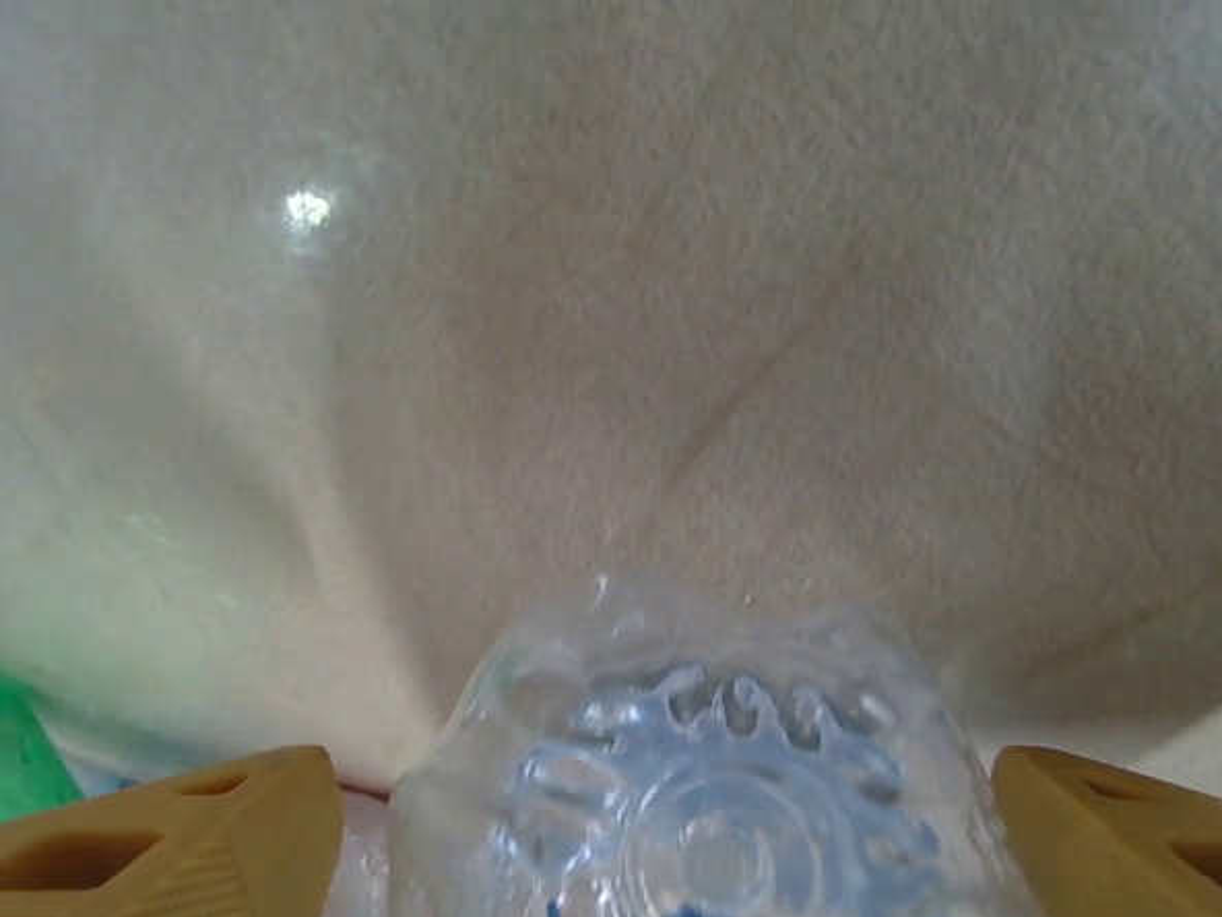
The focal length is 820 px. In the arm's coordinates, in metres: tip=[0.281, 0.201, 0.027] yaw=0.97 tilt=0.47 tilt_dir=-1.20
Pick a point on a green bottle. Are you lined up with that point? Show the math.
Green bottle: at (34, 775)
Going straight down, the gripper lands at: (693, 677)
Offset right in the picture ≈ -0.139 m
Offset up in the picture ≈ -0.076 m
Picture right, in the arm's axes = (cos(yaw), sin(yaw)) = (cos(0.97), sin(0.97)) = (0.565, 0.825)
Picture up, in the arm's axes = (-sin(yaw), cos(yaw)) = (-0.825, 0.565)
Move = offset right · picture right + offset up · picture up = -0.139 · (0.565, 0.825) + (-0.076) · (-0.825, 0.565) = (-0.016, -0.158) m
Target = tip + move = (0.281, 0.201) + (-0.016, -0.158) = (0.265, 0.043) m
Distance to move = √((-0.016)² + (-0.158)²) = 0.159 m
Lined up (within 0.02 m)? 0.159 ≥ 0.02, so no
